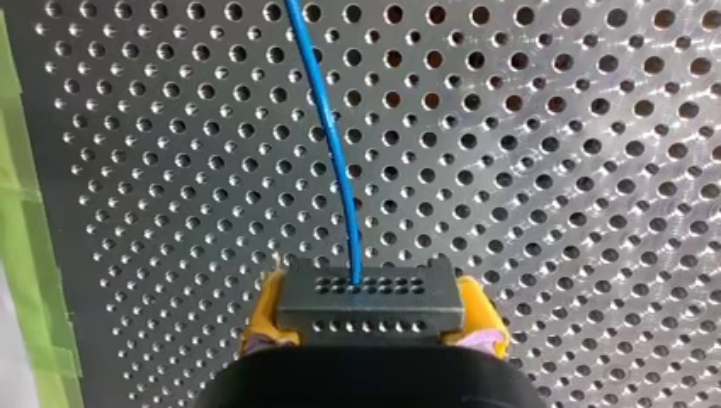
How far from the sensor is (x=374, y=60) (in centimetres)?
25.6

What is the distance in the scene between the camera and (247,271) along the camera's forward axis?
12.82 inches

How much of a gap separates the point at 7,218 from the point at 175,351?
14.0 centimetres

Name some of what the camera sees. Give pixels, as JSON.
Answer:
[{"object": "blue cable", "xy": [332, 128]}, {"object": "dark connector", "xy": [369, 296]}]

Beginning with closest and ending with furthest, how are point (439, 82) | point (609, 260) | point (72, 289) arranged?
point (439, 82)
point (609, 260)
point (72, 289)

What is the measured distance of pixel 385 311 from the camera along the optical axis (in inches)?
4.32

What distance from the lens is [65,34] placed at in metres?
0.28

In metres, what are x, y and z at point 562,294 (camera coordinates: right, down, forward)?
(0.114, 0.044, 0.295)

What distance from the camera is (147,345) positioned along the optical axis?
365 millimetres

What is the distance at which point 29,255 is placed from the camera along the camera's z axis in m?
0.35

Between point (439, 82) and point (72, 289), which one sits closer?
point (439, 82)

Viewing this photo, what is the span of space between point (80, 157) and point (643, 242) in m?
0.32

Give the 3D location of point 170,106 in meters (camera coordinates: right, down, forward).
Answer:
(-0.106, -0.062, 0.284)

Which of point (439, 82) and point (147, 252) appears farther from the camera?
point (147, 252)

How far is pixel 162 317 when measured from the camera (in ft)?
1.15

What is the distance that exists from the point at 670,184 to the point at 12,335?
0.45 metres

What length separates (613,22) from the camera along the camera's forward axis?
0.766 ft

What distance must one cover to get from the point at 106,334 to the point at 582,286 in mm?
319
